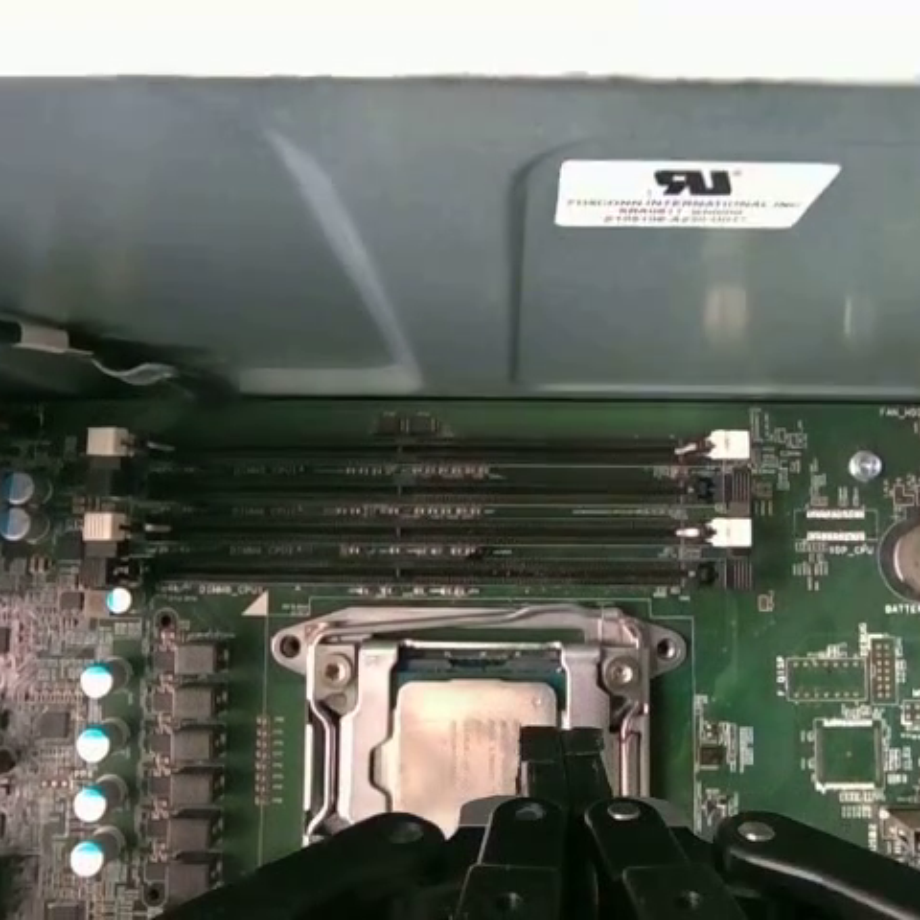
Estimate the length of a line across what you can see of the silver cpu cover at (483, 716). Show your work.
Actual size ≈ 8.3 cm
Edge pixels: (306, 724), (649, 710)
Apparent size = √((649 − 306)² + (724 − 710)²) = 343 px
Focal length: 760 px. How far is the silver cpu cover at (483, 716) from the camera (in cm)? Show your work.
Depth = focal length × actual size / apparent size = 760 × 8.3 / 343 = 18.4 cm
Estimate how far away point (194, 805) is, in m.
0.18
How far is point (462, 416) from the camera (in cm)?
19.5
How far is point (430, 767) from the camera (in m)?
0.18
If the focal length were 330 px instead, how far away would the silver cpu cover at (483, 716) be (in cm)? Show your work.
Depth = focal length × actual size / apparent size = 330 × 8.3 / 343 = 8.0 cm
